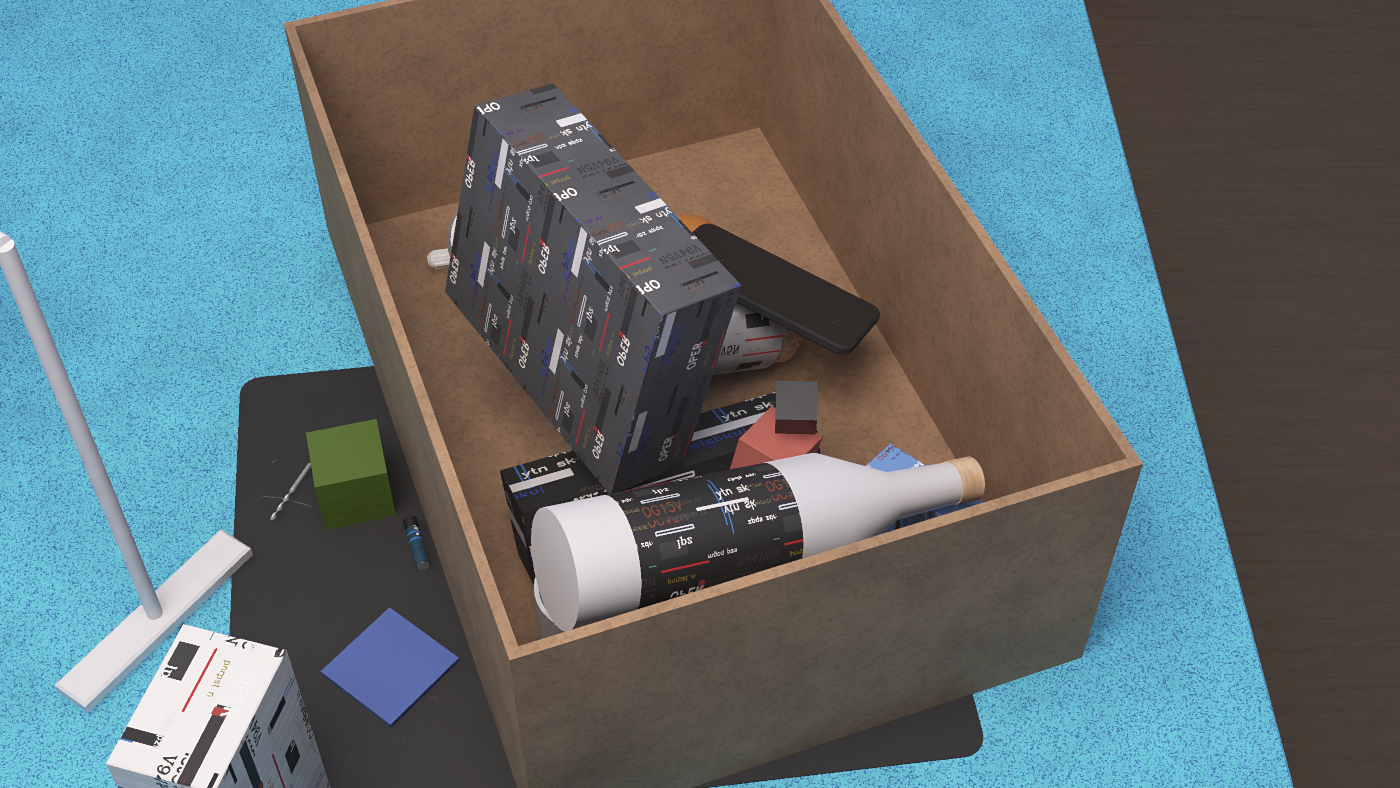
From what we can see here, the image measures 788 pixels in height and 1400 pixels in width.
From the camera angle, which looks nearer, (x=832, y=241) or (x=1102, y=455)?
(x=1102, y=455)

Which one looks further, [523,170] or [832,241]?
[832,241]

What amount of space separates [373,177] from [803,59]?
14.55 inches

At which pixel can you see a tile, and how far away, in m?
[390,667], 1.235 m

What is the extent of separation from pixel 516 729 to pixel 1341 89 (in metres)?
2.29

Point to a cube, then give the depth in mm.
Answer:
(795, 407), 1190 mm

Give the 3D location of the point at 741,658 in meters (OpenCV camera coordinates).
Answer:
(0.025, 0.160, 1.081)

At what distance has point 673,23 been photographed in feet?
4.86

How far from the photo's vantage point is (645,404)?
114.6 cm

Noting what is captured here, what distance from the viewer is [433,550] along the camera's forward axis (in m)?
1.30

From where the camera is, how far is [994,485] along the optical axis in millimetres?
1300

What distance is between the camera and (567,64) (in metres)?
1.47

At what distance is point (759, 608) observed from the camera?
3.431 feet

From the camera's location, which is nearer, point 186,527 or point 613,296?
point 613,296

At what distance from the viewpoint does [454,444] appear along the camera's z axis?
1.37 m

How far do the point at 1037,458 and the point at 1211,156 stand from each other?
5.713 feet

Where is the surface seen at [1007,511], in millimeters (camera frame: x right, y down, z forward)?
(184, 70, 1067)

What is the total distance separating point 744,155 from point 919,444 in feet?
1.15

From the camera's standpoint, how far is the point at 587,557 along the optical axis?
1.04 meters
